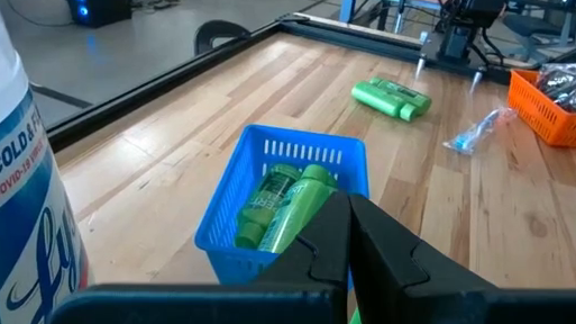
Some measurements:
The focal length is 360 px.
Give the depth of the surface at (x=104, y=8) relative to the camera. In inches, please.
Around 135.7 inches.
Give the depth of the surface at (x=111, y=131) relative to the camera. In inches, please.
Around 16.9 inches.
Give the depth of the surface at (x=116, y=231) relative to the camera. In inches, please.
Around 12.1 inches.
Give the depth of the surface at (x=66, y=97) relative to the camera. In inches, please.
Around 91.3 inches.
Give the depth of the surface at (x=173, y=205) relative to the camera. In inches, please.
Around 13.3 inches.
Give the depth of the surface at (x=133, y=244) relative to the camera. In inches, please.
Around 11.7 inches.
